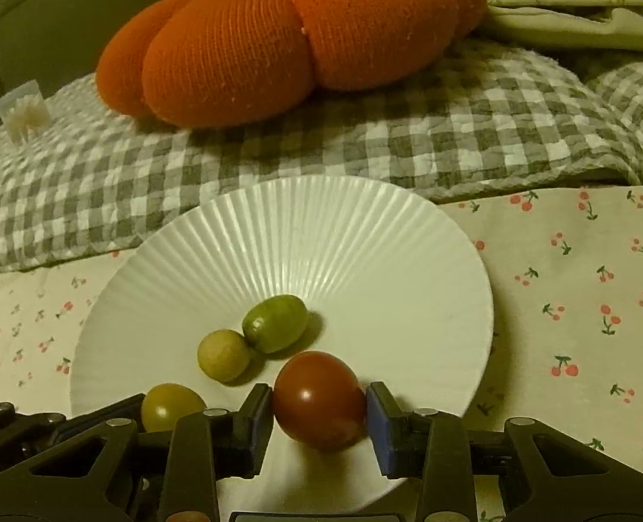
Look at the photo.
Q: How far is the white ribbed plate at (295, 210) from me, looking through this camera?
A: 26.3 centimeters
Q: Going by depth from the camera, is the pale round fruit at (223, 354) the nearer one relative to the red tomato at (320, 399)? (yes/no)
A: no
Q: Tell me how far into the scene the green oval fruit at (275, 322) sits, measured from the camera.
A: 21.3 centimeters
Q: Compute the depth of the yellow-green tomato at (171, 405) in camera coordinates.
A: 15.1 centimeters
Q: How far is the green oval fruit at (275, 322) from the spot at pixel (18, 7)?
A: 105.7 centimeters
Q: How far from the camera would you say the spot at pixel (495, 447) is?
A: 8.1 centimeters
